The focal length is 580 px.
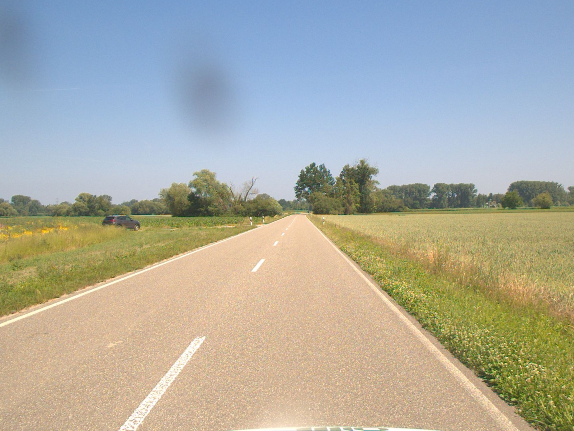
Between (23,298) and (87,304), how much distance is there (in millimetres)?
1079

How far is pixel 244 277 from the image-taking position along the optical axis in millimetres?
13750

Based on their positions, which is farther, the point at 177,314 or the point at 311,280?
the point at 311,280

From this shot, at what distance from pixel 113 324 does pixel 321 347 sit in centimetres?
312

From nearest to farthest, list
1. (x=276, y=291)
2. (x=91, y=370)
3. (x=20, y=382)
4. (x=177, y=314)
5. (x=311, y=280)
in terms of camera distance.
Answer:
(x=20, y=382) → (x=91, y=370) → (x=177, y=314) → (x=276, y=291) → (x=311, y=280)

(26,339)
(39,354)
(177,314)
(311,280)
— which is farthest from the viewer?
(311,280)

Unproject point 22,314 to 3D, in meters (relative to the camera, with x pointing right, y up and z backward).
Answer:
(-4.04, -1.43, -9.04)

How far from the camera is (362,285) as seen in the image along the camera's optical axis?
12431 millimetres

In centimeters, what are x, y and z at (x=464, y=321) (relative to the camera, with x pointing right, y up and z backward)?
(222, -126, -715)

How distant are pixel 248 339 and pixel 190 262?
11.0 m

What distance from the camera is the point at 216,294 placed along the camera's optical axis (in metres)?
11.0

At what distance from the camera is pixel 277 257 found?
64.1 feet

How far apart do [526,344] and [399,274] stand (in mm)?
6783

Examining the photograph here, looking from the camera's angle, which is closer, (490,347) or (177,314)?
(490,347)

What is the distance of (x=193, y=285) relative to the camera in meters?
12.3

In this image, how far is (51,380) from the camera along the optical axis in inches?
213

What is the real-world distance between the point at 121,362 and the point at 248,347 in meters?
1.42

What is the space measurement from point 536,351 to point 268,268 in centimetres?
1083

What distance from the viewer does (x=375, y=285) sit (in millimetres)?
12338

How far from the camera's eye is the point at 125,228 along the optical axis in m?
57.7

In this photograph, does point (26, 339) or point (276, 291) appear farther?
point (276, 291)

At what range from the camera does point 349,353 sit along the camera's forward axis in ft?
20.9

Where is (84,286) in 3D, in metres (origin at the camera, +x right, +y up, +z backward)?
(-4.09, -1.37, -11.91)
